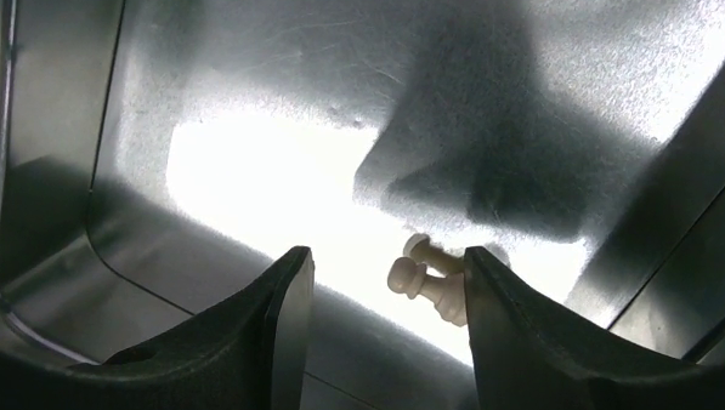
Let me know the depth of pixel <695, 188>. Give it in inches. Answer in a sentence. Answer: Pixel <695, 188> sits about 5.6 in away.
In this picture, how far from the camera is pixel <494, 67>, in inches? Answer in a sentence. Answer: I'd estimate 5.7 in.
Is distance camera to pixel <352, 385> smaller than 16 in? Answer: Yes.
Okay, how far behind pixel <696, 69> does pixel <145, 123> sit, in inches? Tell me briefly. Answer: Looks like 2.1 in.
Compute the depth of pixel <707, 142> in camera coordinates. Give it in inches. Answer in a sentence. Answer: I'd say 5.4 in.
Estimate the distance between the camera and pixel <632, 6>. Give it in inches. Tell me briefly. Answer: About 5.1 in from the camera.
